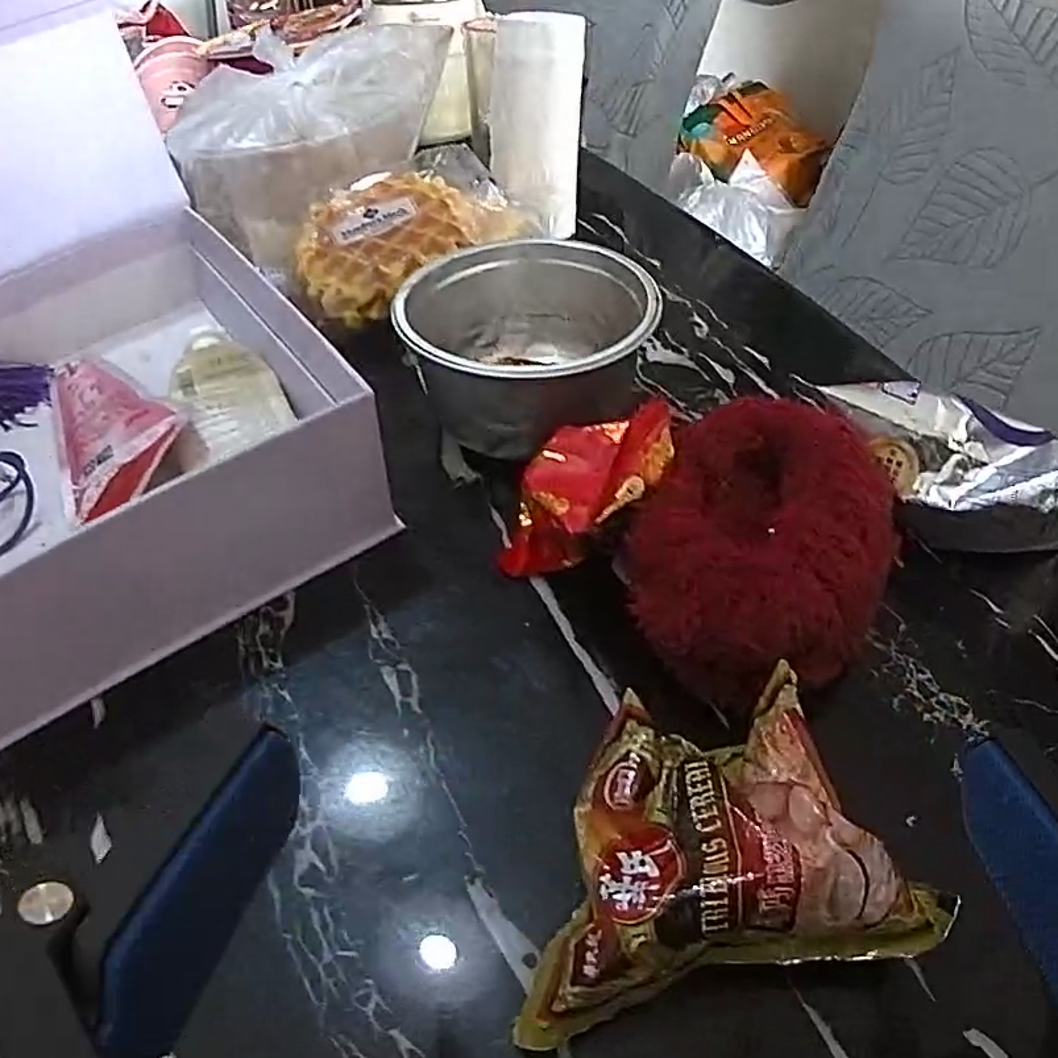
### right or left: where does the pale packet near (232, 382) have to go to get to the silver foil bag near (990, 468)?
(A) right
(B) left
(A)

### To end up at the steel bowl near (529, 343), does the open lilac box near (100, 606) have to move farther from the camera or closer to it?
(A) farther
(B) closer
(A)

### In the camera's frame, what displacement brings the silver foil bag near (990, 468) to where the red foil packet near (588, 481) is? Give left/right, up/down and forward/back.
(A) right by 5.3 inches / down by 0.2 inches / back by 0.7 inches
(B) left by 5.3 inches / down by 0.2 inches / back by 0.7 inches
(B)

### If the gripper picked up the silver foil bag near (990, 468), would it bring it closer to the camera or farther from the camera to place it at the cereal packet near (733, 876)?
(A) farther
(B) closer
(B)

### State whether the steel bowl near (529, 343) lies to the right or left of the pale packet near (232, 382) as seen in the image.
(A) left
(B) right
(B)

### To reach where the pink packet near (107, 442) sits, must the cereal packet near (733, 876) move closer to the camera or farther from the camera?
(A) farther
(B) closer
(A)

### The steel bowl near (529, 343) is the target. Which way does the cereal packet near (733, 876) have to move in the image to reach it, right or left?
(A) left
(B) right
(A)

